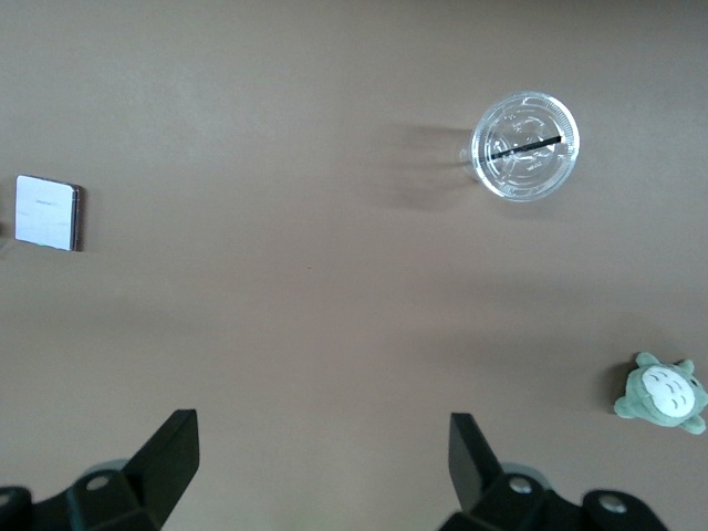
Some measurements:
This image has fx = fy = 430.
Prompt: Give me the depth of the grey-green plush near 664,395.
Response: 20.6 inches

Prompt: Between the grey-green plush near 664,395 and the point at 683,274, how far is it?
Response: 6.3 inches

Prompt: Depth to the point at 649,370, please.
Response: 21.5 inches

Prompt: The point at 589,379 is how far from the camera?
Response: 23.2 inches

